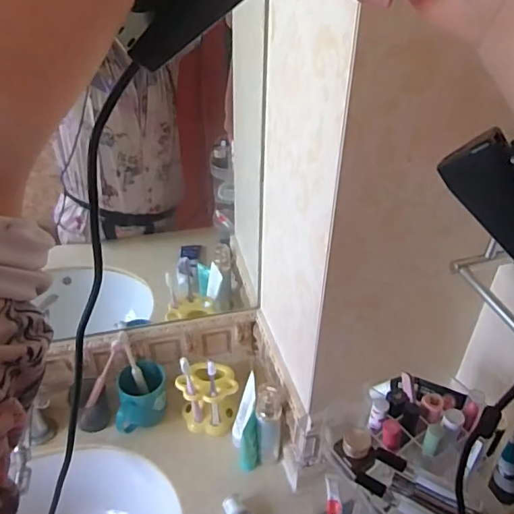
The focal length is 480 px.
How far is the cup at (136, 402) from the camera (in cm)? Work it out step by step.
Opposite edges: (140, 359), (140, 427)
Physical size ≈ 12.3 cm
Size in the image = 427 - 359 = 68 px
Depth = focal length × physical size / size in the image = 480 × 12.3 / 68 = 86.8 cm
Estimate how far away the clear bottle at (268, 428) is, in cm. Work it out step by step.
Opposite edges: (268, 383), (268, 464)
Physical size ≈ 13.5 cm
Size in the image = 464 - 383 = 81 px
Depth = focal length × physical size / size in the image = 480 × 13.5 / 81 = 80.0 cm
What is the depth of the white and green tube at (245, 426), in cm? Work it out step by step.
Opposite edges: (250, 372), (253, 469)
Physical size ≈ 16.3 cm
Size in the image = √((253 - 250)² + (469 - 372)²) = 97 px
Depth = focal length × physical size / size in the image = 480 × 16.3 / 97 = 80.7 cm
